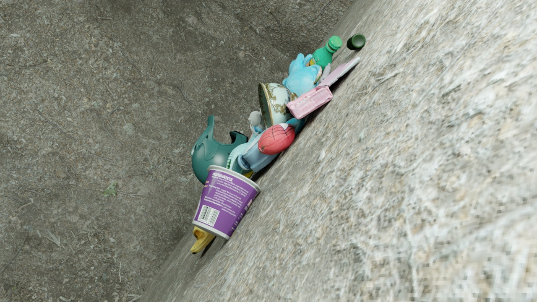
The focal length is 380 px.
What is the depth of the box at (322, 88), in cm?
87.5
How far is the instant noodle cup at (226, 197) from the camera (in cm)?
80.4
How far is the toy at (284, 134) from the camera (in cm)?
88.3
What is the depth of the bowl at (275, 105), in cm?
106.3
